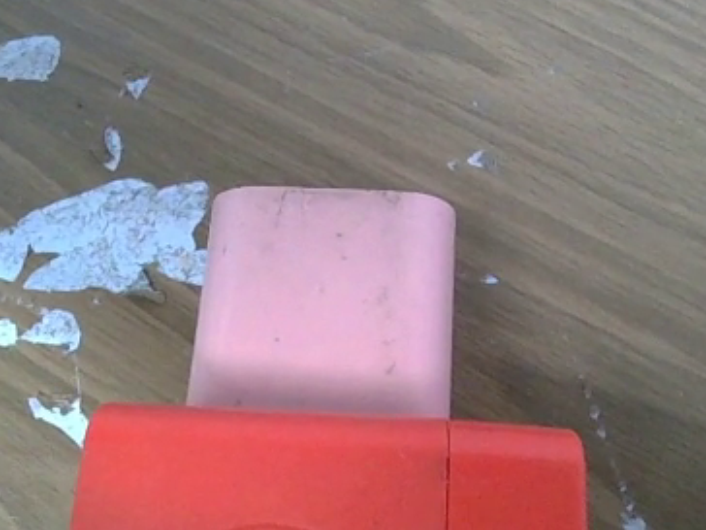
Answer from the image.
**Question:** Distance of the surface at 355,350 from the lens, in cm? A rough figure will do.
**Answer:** 12

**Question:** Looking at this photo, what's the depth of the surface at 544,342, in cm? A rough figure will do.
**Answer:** 15

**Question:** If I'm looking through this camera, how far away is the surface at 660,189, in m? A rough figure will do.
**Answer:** 0.16

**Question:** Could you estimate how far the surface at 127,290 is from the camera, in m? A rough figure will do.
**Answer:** 0.16

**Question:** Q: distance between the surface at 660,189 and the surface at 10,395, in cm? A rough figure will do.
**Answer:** 14

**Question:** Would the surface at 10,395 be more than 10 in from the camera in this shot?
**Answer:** no

